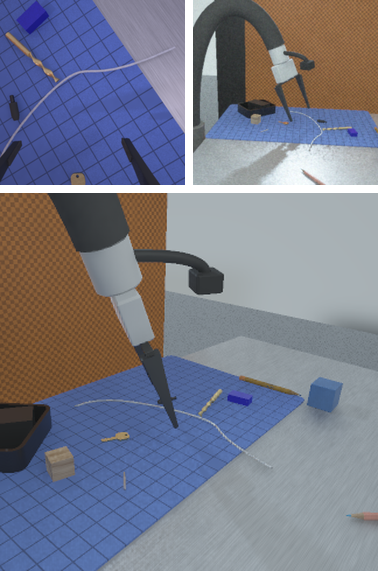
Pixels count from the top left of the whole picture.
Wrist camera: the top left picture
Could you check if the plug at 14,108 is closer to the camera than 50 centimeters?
Yes.
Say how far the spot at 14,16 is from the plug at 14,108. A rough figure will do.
14 centimeters.
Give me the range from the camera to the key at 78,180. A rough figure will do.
20 centimeters.
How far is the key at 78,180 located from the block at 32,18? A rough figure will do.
23 centimeters.
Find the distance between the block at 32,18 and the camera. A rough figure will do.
21 centimeters.
